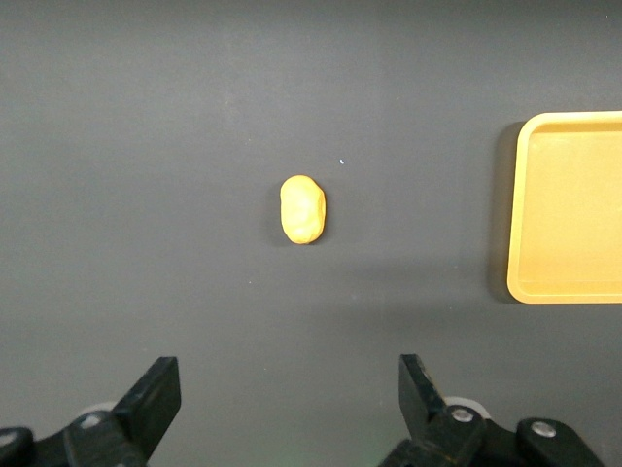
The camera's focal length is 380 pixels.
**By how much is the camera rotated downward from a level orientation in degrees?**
80

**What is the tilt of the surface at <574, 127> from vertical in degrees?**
36

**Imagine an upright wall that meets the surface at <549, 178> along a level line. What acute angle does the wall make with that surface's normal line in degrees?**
1

